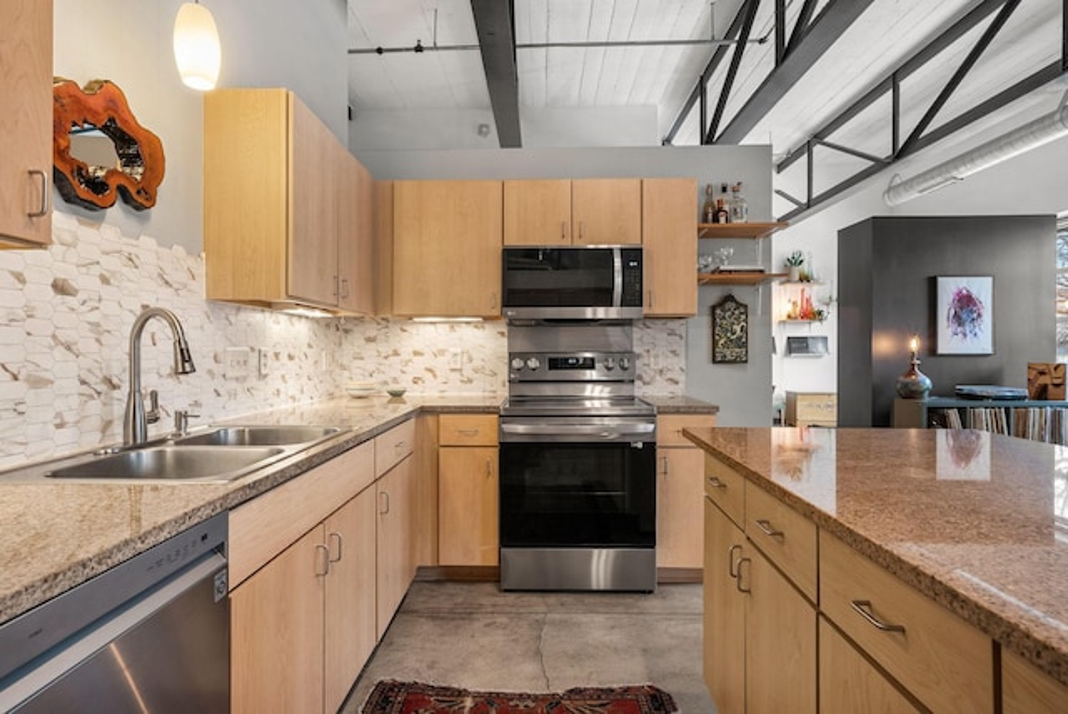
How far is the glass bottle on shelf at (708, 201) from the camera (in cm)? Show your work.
Endpoints: (710, 183), (707, 224)
True size ≈ 25.3 cm
Apparent size = √((710 − 707)² + (224 − 183)²) = 41 px
Focal length ≈ 540 px
Depth = focal length × true size ÷ apparent size = 540 × 25.3 ÷ 41 = 333.2 cm
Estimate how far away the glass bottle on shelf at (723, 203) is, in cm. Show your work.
Endpoints: (722, 183), (722, 224)
True size ≈ 25.5 cm
Apparent size = 224 − 183 = 41 px
Depth = focal length × true size ÷ apparent size = 540 × 25.5 ÷ 41 = 335.9 cm
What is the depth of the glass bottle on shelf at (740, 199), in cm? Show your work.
Endpoints: (739, 181), (739, 223)
True size ≈ 25.5 cm
Apparent size = 223 − 181 = 42 px
Depth = focal length × true size ÷ apparent size = 540 × 25.5 ÷ 42 = 327.9 cm
